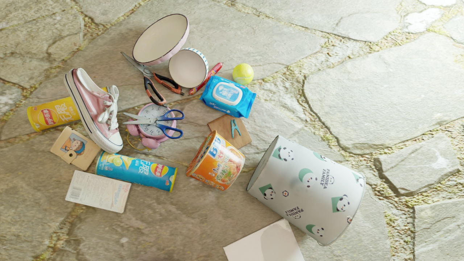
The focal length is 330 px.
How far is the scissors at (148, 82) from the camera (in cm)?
96.8
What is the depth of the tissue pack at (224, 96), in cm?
99.5
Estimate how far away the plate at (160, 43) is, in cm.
96.3
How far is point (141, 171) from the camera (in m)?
0.882
